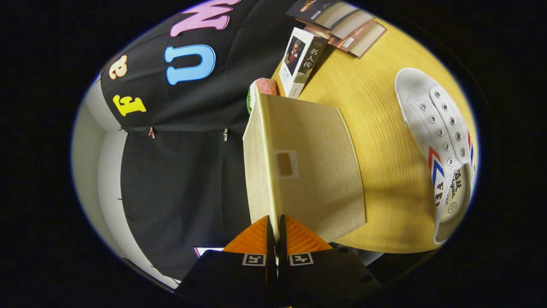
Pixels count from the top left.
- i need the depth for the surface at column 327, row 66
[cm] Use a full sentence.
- Relative to the camera, the surface at column 327, row 66 sits at a depth of 27.4 cm.
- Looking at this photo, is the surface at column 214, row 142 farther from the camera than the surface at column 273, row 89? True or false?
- true
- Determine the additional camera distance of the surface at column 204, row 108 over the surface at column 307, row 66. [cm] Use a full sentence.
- Relative to the surface at column 307, row 66, the surface at column 204, row 108 is further back by 58.3 cm.
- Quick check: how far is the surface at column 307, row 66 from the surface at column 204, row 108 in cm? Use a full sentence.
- In the real scene, the surface at column 307, row 66 and the surface at column 204, row 108 are separated by 85.5 cm, point to point.
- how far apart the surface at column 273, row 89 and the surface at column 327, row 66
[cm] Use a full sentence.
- The surface at column 273, row 89 and the surface at column 327, row 66 sit about 31.7 cm from each other.
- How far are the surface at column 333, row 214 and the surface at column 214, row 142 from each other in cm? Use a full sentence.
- The surface at column 333, row 214 and the surface at column 214, row 142 sit about 108.9 cm from each other.
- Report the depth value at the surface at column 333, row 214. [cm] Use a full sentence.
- The image puts the surface at column 333, row 214 at a depth of 18.7 cm.
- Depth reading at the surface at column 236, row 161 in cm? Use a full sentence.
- The depth of the surface at column 236, row 161 is 106.8 cm.
